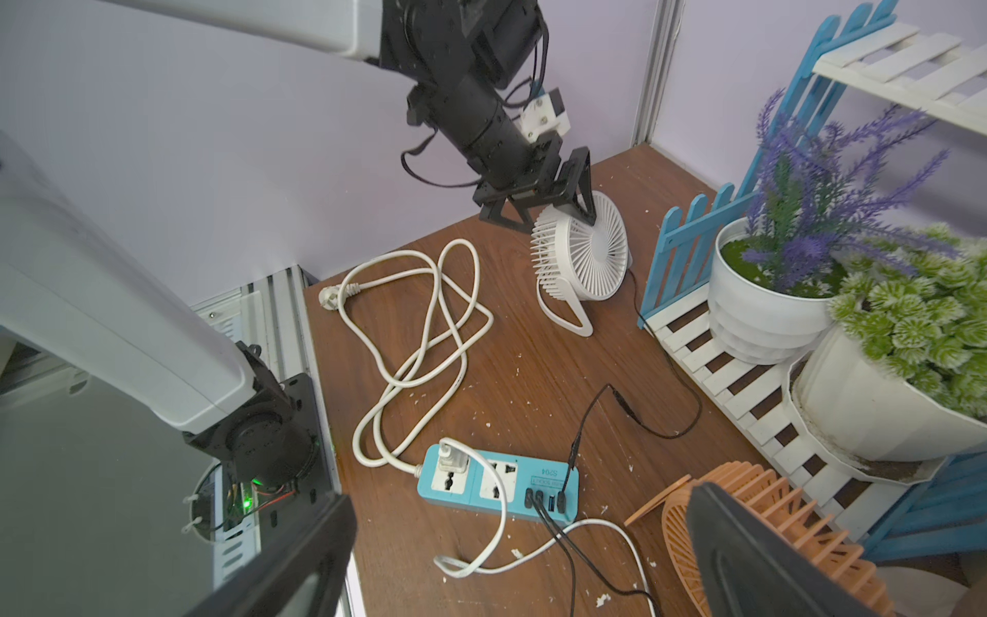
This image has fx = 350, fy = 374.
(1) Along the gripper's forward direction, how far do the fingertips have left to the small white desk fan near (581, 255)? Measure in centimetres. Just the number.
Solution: 33.9
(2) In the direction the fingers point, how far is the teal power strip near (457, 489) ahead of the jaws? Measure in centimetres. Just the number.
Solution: 16.9
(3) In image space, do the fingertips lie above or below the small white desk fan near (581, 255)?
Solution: below
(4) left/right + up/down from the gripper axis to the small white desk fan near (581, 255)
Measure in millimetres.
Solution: 93 right / 43 down
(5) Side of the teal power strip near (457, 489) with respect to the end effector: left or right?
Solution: left
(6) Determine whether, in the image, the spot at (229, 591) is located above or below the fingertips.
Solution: below
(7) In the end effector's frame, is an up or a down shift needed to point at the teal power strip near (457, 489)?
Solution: down
